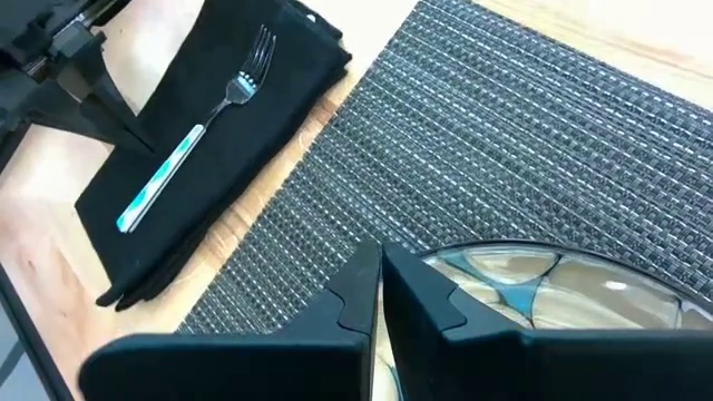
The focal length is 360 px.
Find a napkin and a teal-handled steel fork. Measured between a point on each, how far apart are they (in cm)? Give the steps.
Napkin: at (145, 255), depth ≈ 25.7 cm
Teal-handled steel fork: at (243, 85), depth ≈ 25.1 cm
Difference across the image ≈ 13.9 cm
Depth difference = 25.7 - 25.1 = 0.6 cm
Distance = sqrt(difference across the image^2 + depth difference^2) = sqrt(13.9^2 + 0.6^2) = 13.9 cm
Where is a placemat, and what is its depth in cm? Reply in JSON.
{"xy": [494, 138], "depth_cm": 19.2}
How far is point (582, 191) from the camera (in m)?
0.173
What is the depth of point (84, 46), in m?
0.223
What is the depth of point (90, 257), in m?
0.289
